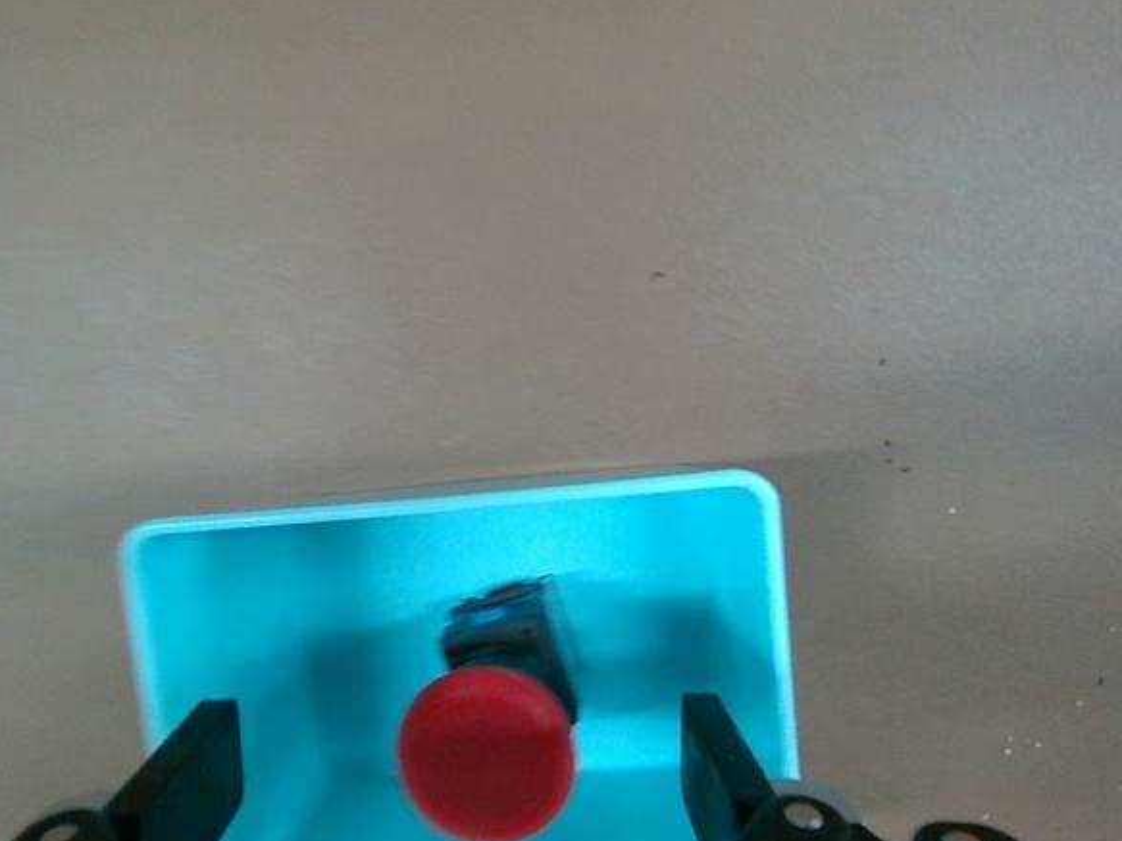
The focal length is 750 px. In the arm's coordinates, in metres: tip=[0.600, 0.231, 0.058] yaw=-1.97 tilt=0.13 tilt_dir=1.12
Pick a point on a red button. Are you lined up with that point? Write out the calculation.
Red button: pixel (485, 753)
Spot straight below the gripper: (465, 713)
Error right in the image: about 0.007 m
Error up in the image: about -0.003 m
Image right, in the arm's axes = (cos(yaw), sin(yaw)) = (cos(-1.97), sin(-1.97)) = (-0.389, -0.921)
Image up, in the arm's axes = (-sin(yaw), cos(yaw)) = (0.921, -0.389)
Move = error right * image right + error up * image up = 0.007 * (-0.389, -0.921) + (-0.003) * (0.921, -0.389) = (-0.005, -0.005) m
New position = tip + move = (0.600, 0.231) + (-0.005, -0.005) = (0.595, 0.226) m
Length of the move = sqrt((-0.005)^2 + (-0.005)^2) = 0.007 m
Lined up (within 0.02 m)? 0.007 < 0.02, so yes
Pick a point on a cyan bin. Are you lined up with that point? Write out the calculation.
Cyan bin: pixel (747, 539)
Spot straight below the gripper: (465, 713)
Error right in the image: about 0.063 m
Error up in the image: about 0.035 m
Image right, in the arm's axes = (cos(yaw), sin(yaw)) = (cos(-1.97), sin(-1.97)) = (-0.389, -0.921)
Image up, in the arm's axes = (-sin(yaw), cos(yaw)) = (0.921, -0.389)
Move = error right * image right + error up * image up = 0.063 * (-0.389, -0.921) + 0.035 * (0.921, -0.389) = (0.008, -0.072) m
New position = tip + move = (0.600, 0.231) + (0.008, -0.072) = (0.608, 0.159) m
Length of the move = sqrt(0.008^2 + (-0.072)^2) = 0.072 m
Lined up (within 0.02 m)? 0.072 >= 0.02, so no
